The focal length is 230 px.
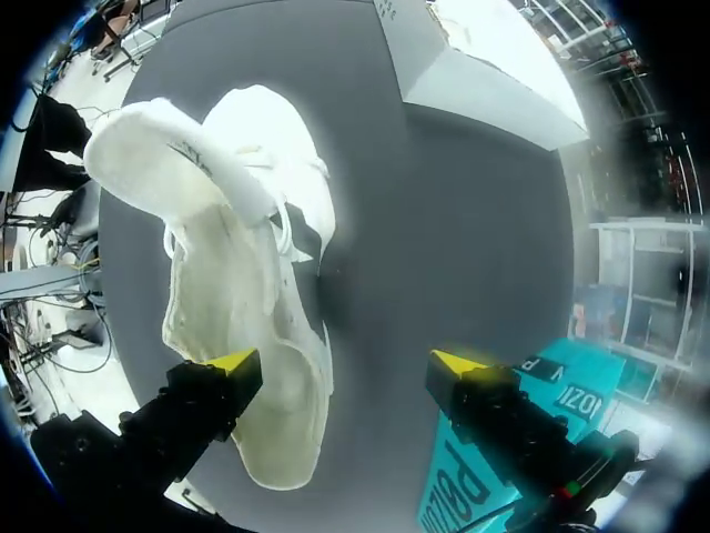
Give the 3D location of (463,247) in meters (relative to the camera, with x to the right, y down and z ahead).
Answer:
(0.121, -0.024, 0.225)

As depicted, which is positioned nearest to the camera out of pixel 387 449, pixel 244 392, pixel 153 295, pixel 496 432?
pixel 496 432

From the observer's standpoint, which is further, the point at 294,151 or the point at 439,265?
the point at 439,265

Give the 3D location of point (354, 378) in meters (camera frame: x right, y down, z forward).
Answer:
(0.006, 0.108, 0.216)

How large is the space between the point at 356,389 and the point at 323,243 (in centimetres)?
14.8

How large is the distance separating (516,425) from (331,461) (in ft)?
0.898

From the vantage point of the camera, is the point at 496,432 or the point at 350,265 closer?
the point at 496,432

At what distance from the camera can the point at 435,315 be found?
0.738ft

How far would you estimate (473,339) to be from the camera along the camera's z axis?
237 millimetres

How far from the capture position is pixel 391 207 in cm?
20.9

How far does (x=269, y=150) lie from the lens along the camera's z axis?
0.173 m

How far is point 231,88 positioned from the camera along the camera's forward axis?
0.561ft

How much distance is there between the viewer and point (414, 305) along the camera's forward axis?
0.220 metres

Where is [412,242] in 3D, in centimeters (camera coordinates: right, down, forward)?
(6.1, -2.6, 21.5)

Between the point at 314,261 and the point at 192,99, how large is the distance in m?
0.234

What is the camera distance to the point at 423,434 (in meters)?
0.239

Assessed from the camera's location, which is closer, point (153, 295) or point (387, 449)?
point (153, 295)

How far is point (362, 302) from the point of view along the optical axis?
21.1cm

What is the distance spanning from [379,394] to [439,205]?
0.205 metres

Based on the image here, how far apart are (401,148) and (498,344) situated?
262mm

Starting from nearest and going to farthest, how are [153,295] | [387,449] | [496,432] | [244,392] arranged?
[496,432], [244,392], [153,295], [387,449]

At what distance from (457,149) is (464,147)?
1.2cm

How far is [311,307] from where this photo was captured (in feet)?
0.667
